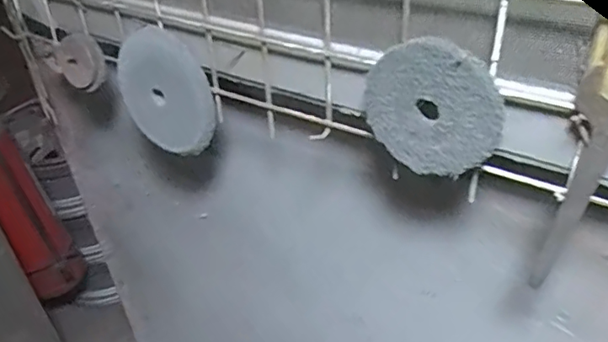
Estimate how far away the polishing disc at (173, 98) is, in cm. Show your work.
Opposite edges: (133, 31), (199, 154)
Real span ≈ 12.0 cm
Apparent span = √((199 - 133)² + (154 - 31)²) = 140 px
Focal length ≈ 540 px
Depth = focal length × real span / apparent span = 540 × 12.0 / 140 = 46.3 cm
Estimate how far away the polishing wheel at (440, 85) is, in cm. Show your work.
Opposite edges: (434, 36), (434, 175)
Real span ≈ 8.2 cm
Apparent span = 175 - 36 = 139 px
Depth = focal length × real span / apparent span = 540 × 8.2 / 139 = 31.9 cm
